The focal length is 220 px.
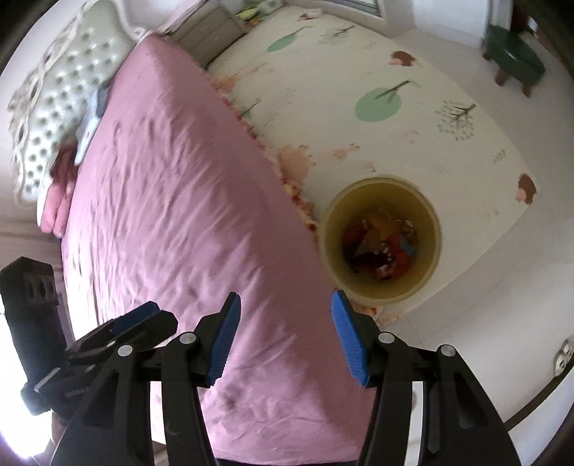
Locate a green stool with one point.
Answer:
(513, 57)

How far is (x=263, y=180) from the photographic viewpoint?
43.5cm

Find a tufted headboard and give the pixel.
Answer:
[53,93]

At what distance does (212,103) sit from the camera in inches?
20.47

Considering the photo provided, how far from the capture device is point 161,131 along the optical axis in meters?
0.412

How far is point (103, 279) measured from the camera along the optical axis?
21.53 inches

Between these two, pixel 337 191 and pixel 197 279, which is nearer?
pixel 197 279

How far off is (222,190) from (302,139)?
619 millimetres

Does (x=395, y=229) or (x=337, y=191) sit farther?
(x=337, y=191)

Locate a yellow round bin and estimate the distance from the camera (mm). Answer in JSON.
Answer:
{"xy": [426, 229], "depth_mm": 464}

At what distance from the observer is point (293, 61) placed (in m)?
0.864

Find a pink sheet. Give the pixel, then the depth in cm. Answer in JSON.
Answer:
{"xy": [179, 200], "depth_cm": 35.7}

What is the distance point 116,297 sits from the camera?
0.480 metres

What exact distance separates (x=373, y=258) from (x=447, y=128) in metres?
0.589

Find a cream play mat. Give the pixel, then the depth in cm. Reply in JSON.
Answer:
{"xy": [377, 100], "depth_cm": 69.6}

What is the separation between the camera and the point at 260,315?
0.879 ft

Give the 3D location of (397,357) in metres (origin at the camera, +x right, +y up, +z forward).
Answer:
(0.040, -0.042, 0.064)

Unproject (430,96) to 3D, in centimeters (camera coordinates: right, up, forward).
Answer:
(58.3, 58.3, 59.7)

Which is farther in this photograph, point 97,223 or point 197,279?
point 97,223

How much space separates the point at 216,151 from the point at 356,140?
0.581 meters

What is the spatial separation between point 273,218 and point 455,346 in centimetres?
79.0

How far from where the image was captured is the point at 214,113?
0.471 metres
